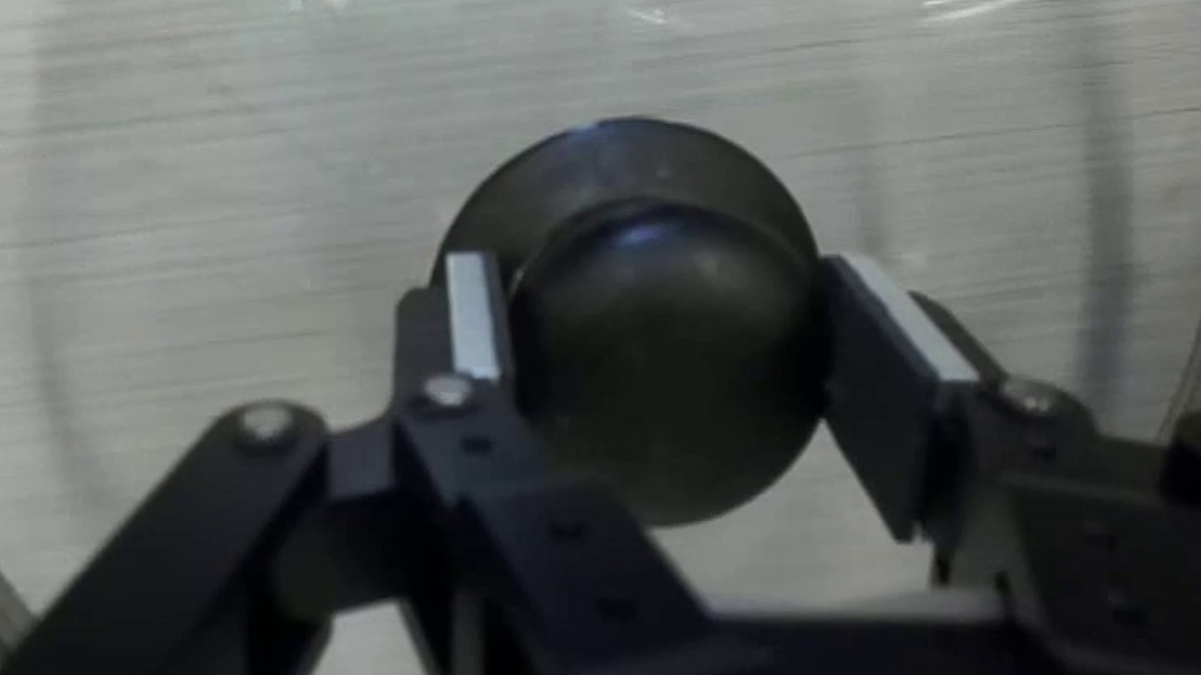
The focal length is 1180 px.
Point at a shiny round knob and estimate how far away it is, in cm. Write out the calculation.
Pixel: (671, 410)
Endpoints: (572, 128), (751, 498)
Span in the image = sqrt((751 - 572)**2 + (498 - 128)**2) = 411 px
Actual span ~ 5.7 cm
Distance from the camera = focal length * actual span / span in the image = 1180 * 5.7 / 411 = 16.4 cm
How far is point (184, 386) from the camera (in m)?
0.274
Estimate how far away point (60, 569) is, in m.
0.282
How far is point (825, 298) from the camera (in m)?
0.163
